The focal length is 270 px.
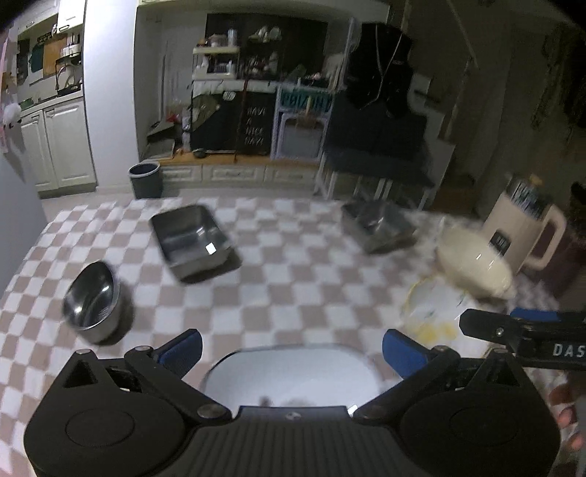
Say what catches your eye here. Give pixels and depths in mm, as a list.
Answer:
- round steel bowl (91, 297): 310 mm
- cream jug (520, 227): 436 mm

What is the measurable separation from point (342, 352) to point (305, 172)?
6.501 ft

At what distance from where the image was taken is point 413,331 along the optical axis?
0.360 m

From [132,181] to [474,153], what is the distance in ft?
11.238

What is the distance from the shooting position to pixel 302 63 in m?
1.742

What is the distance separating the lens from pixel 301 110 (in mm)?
1720

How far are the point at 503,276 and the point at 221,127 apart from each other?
1.970 metres

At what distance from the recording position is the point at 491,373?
0.071m

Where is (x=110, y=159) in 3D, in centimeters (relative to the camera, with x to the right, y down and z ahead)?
(-142.6, -85.4, 167.2)

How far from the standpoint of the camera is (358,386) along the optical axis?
0.272 metres

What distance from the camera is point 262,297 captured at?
1.249 ft

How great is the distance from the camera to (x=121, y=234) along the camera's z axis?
0.429 metres

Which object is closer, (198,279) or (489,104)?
(198,279)

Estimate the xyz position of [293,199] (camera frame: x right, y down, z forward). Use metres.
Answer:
(0.001, -0.146, 0.574)

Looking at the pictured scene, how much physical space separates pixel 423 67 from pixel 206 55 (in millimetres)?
1606

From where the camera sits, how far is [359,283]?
42.5 cm

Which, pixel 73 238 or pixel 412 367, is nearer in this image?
pixel 412 367
